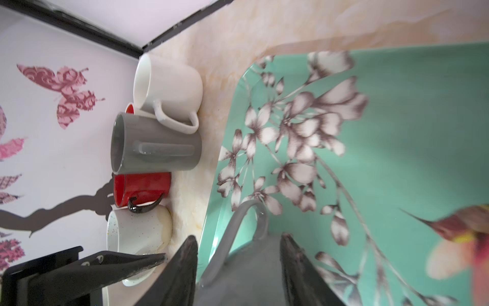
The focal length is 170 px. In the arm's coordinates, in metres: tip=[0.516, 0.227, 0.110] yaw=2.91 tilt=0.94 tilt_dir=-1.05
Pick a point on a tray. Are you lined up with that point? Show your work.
Tray: at (355, 141)
Going straight down, the gripper lands at: (306, 218)
Error right in the picture ≈ 0.046 m
Error up in the picture ≈ 0.062 m
Picture right, in the arm's axes = (cos(yaw), sin(yaw)) = (cos(2.91), sin(2.91)) = (-0.973, 0.230)
Picture up, in the arm's axes = (-sin(yaw), cos(yaw)) = (-0.230, -0.973)
Move = error right × picture right + error up × picture up = 0.046 × (-0.973, 0.230) + 0.062 × (-0.230, -0.973) = (-0.059, -0.050) m
Target = tip + move = (0.516, 0.227) + (-0.059, -0.050) = (0.457, 0.177) m
Length of the move = √((-0.059)² + (-0.050)²) = 0.077 m
Lined up (within 0.02 m)? 0.077 ≥ 0.02, so no
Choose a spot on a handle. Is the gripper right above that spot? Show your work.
Handle: at (258, 205)
Going straight down, the gripper lands at: (306, 218)
Error right in the picture ≈ -0.042 m
Error up in the picture ≈ 0.009 m
Picture right, in the arm's axes = (cos(yaw), sin(yaw)) = (cos(2.91), sin(2.91)) = (-0.973, 0.230)
Picture up, in the arm's axes = (-sin(yaw), cos(yaw)) = (-0.230, -0.973)
Move = error right × picture right + error up × picture up = -0.042 × (-0.973, 0.230) + 0.009 × (-0.230, -0.973) = (0.039, -0.018) m
Target = tip + move = (0.516, 0.227) + (0.039, -0.018) = (0.555, 0.209) m
Length of the move = √(0.039² + (-0.018)²) = 0.043 m
Lined up (within 0.02 m)? 0.043 ≥ 0.02, so no
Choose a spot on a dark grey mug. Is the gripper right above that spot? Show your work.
Dark grey mug: at (148, 148)
Going straight down, the gripper lands at: (306, 218)
Error right in the picture ≈ -0.146 m
Error up in the picture ≈ 0.067 m
Picture right, in the arm's axes = (cos(yaw), sin(yaw)) = (cos(2.91), sin(2.91)) = (-0.973, 0.230)
Picture up, in the arm's axes = (-sin(yaw), cos(yaw)) = (-0.230, -0.973)
Move = error right × picture right + error up × picture up = -0.146 × (-0.973, 0.230) + 0.067 × (-0.230, -0.973) = (0.127, -0.099) m
Target = tip + move = (0.516, 0.227) + (0.127, -0.099) = (0.643, 0.128) m
Length of the move = √(0.127² + (-0.099)²) = 0.161 m
Lined up (within 0.02 m)? 0.161 ≥ 0.02, so no
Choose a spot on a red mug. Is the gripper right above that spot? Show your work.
Red mug: at (138, 189)
Going straight down, the gripper lands at: (306, 218)
Error right in the picture ≈ -0.282 m
Error up in the picture ≈ 0.015 m
Picture right, in the arm's axes = (cos(yaw), sin(yaw)) = (cos(2.91), sin(2.91)) = (-0.973, 0.230)
Picture up, in the arm's axes = (-sin(yaw), cos(yaw)) = (-0.230, -0.973)
Move = error right × picture right + error up × picture up = -0.282 × (-0.973, 0.230) + 0.015 × (-0.230, -0.973) = (0.271, -0.079) m
Target = tip + move = (0.516, 0.227) + (0.271, -0.079) = (0.787, 0.148) m
Length of the move = √(0.271² + (-0.079)²) = 0.282 m
Lined up (within 0.02 m)? 0.282 ≥ 0.02, so no
